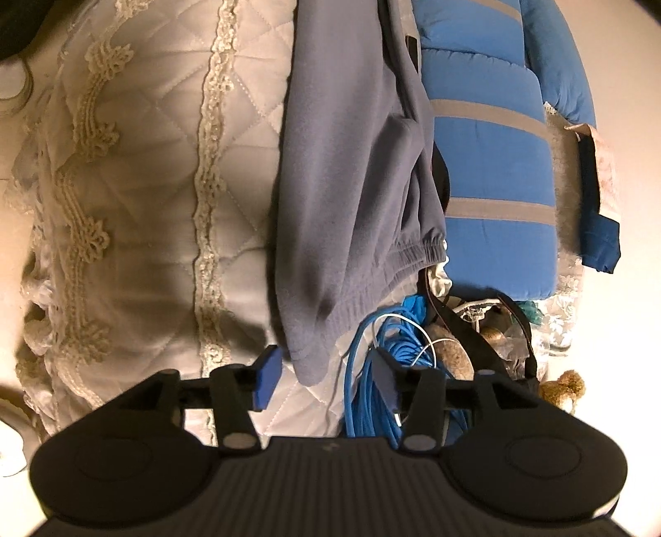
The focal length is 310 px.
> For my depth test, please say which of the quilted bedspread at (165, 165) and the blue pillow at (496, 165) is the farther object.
The blue pillow
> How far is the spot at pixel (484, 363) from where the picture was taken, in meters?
Approx. 0.484 meters
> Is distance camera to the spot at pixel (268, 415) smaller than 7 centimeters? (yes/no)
No
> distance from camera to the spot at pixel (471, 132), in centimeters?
Approx. 54.6 centimeters
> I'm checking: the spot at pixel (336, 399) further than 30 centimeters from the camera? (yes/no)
No
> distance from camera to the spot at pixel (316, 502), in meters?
Approx. 0.042 meters
